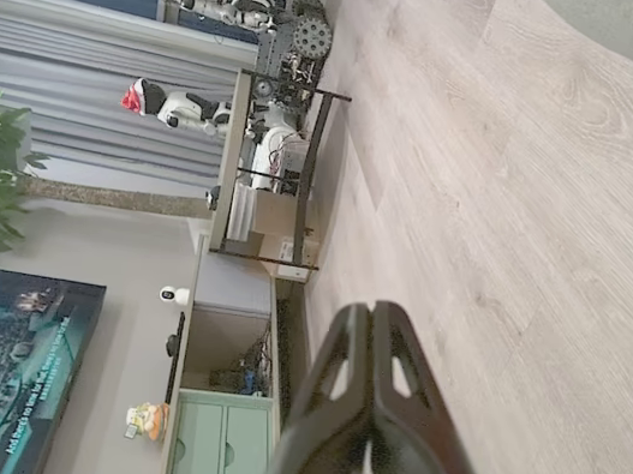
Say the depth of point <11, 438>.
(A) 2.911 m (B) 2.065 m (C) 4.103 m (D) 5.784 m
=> (B) 2.065 m
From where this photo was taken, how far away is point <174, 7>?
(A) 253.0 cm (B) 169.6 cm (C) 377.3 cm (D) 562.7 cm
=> (C) 377.3 cm
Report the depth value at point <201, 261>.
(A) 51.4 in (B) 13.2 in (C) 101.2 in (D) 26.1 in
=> (C) 101.2 in
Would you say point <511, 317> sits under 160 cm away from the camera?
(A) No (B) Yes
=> (B) Yes
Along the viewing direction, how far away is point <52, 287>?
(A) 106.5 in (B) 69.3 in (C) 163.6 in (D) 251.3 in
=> (A) 106.5 in
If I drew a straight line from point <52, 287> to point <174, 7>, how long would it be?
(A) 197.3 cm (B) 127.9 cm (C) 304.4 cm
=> (A) 197.3 cm
